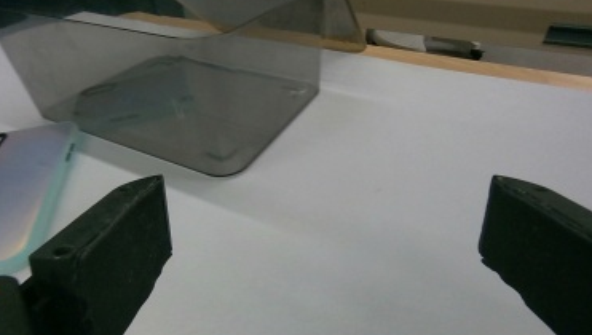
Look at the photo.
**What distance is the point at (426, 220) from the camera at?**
Approximately 208 mm.

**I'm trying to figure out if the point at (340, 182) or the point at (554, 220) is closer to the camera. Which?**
The point at (554, 220).

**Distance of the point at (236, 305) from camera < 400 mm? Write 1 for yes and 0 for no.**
1

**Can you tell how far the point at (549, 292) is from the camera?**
Approximately 75 mm.

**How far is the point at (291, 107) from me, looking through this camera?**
Approximately 287 mm.

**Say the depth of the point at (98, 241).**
Approximately 63 mm.

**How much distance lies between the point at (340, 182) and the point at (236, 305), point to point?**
Approximately 107 mm.

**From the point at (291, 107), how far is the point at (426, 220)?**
Approximately 140 mm.

